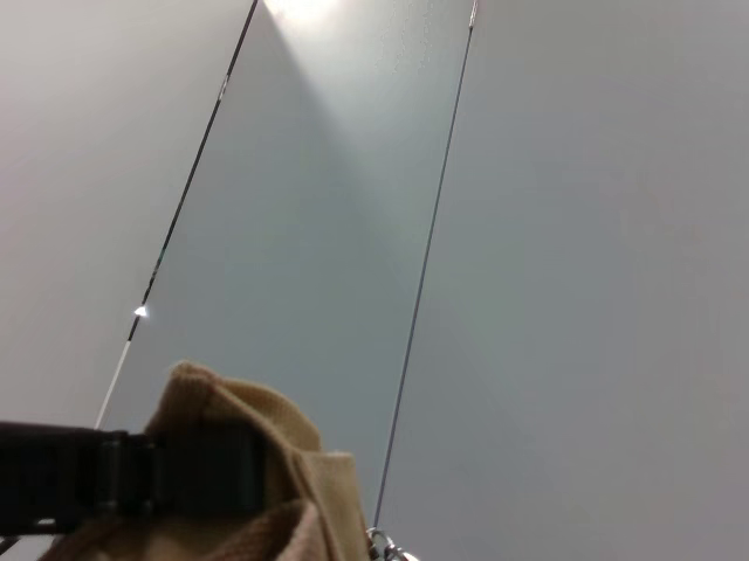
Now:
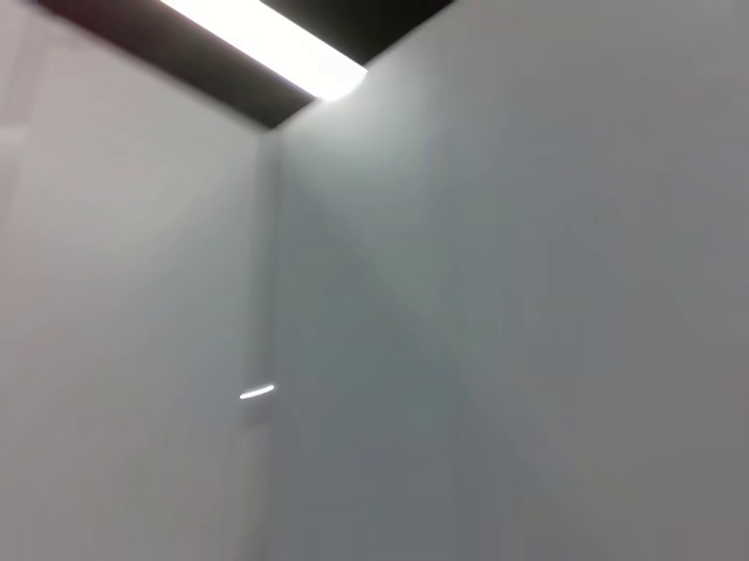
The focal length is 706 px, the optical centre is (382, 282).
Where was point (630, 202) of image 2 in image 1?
[701, 132]
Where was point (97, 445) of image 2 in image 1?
out of view
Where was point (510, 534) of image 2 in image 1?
[450, 496]
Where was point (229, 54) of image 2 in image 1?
out of view
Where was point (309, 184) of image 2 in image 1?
[287, 47]
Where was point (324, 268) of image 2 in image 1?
[283, 146]
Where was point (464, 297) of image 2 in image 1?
[454, 209]
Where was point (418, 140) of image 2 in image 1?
[438, 19]
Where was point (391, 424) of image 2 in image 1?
[324, 339]
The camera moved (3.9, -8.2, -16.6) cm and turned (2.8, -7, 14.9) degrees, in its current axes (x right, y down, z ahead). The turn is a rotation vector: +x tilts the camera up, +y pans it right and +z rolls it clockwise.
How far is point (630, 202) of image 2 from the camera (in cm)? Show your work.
In image 1: (701, 132)
Lens distortion: small
Corrected for the turn = (701, 132) rotated by (-2.8, 7, -14.9) degrees = (757, 67)
Parallax in y = 67 - 202 = -135 px
Pixels from centre = 67 - 282 = -215 px
Depth = (focal length * move down - pixels from centre * move ahead) / parallax = (706 * (-8.2) - (-215) * (-16.6)) / (-135) = (-5789.2 - 3569) / (-135) = -9358.2 / (-135) = 69.3 cm
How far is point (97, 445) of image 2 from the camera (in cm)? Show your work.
In image 1: out of view, so can't triangulate
Estimated depth ≈ 92.5 cm
